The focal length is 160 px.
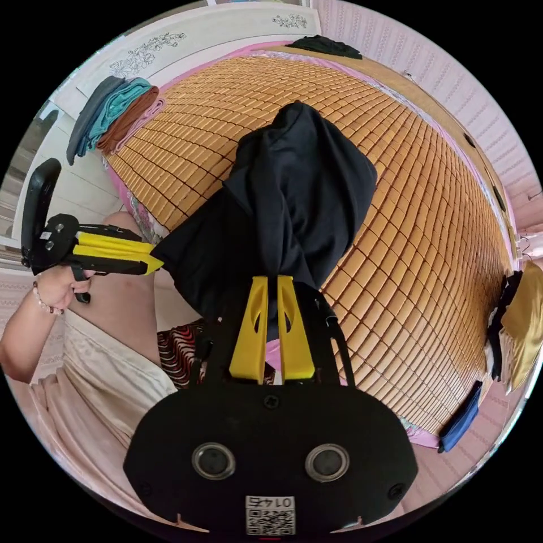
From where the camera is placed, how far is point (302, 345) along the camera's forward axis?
0.224 ft

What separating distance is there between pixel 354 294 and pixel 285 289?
109 millimetres

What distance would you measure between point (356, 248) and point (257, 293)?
139mm

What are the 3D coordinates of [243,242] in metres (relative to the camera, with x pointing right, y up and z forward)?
(-0.028, 0.033, 0.149)

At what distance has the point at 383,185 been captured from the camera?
0.174 meters

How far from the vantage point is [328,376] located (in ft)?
0.180

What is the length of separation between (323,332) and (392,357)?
0.181 meters

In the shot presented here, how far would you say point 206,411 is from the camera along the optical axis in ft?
0.127

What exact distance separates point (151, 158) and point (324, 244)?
0.345m

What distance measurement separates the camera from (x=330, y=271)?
157mm

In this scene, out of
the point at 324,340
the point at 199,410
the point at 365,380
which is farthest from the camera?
the point at 365,380

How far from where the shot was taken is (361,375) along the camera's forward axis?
0.534 ft

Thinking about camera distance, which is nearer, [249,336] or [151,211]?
[249,336]

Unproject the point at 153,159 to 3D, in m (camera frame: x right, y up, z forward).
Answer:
(-0.222, 0.219, 0.196)

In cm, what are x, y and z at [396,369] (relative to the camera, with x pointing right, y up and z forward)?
(17.4, -13.0, 15.9)

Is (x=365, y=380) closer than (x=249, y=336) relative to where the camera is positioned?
No

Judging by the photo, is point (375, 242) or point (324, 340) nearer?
point (324, 340)

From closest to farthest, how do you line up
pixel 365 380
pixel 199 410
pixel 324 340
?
pixel 199 410, pixel 324 340, pixel 365 380

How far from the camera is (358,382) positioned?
16.2 cm

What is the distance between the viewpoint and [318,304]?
0.292 ft

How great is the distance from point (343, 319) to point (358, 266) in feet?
0.210

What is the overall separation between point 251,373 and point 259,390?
0.45 inches

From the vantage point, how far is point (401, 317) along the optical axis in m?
0.162
